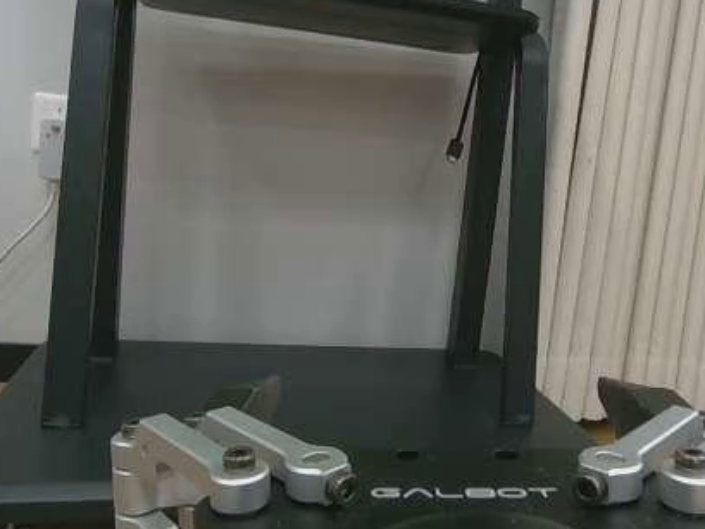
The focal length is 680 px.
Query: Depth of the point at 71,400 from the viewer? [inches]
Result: 29.1 inches.
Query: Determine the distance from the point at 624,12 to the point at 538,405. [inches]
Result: 22.5 inches.
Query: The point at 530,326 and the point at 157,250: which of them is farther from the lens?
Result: The point at 157,250.
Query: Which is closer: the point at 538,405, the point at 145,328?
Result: The point at 538,405.
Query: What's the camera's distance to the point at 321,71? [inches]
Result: 40.5 inches.
